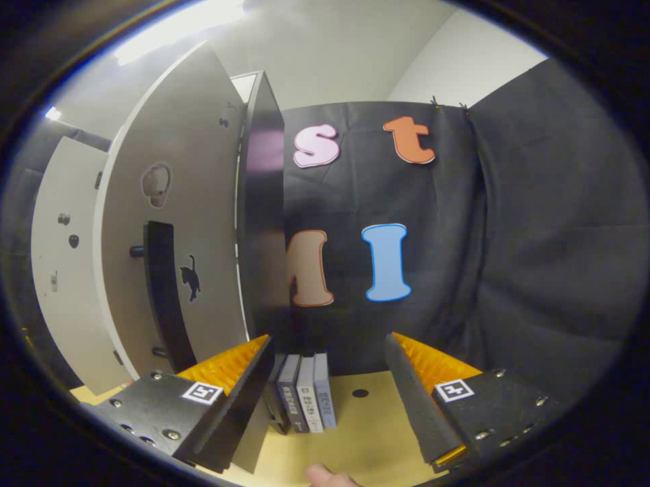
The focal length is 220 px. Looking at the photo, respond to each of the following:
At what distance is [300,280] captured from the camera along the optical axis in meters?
0.825

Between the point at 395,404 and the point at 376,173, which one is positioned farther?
the point at 376,173

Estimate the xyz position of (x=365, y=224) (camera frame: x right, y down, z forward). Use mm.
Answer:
(151, -80, 803)

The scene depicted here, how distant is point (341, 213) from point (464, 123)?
0.852m

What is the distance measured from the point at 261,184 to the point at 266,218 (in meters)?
0.093

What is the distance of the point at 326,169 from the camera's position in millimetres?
839

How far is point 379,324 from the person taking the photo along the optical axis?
0.786 m

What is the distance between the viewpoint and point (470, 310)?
754 millimetres

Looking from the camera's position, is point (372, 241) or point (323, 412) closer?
point (323, 412)

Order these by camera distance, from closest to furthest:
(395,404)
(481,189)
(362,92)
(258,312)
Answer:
(258,312), (395,404), (481,189), (362,92)

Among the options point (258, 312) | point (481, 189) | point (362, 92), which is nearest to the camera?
point (258, 312)

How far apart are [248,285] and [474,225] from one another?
2.861ft

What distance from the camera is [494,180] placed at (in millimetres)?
687

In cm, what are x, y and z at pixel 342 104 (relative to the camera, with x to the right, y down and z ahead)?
(8.4, -78.3, 86.9)

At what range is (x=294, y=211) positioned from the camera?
844 millimetres

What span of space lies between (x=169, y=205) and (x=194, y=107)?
0.564 feet

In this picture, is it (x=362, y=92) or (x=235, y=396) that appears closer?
(x=235, y=396)

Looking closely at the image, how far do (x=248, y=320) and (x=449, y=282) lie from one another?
0.750 metres

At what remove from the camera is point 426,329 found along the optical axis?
77.0 cm

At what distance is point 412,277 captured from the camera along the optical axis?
772 millimetres

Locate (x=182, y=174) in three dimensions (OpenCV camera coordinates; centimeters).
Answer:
(-17.7, -9.9, 21.5)

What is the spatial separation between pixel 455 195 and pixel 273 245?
73.4 cm

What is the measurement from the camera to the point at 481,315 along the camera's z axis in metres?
0.717
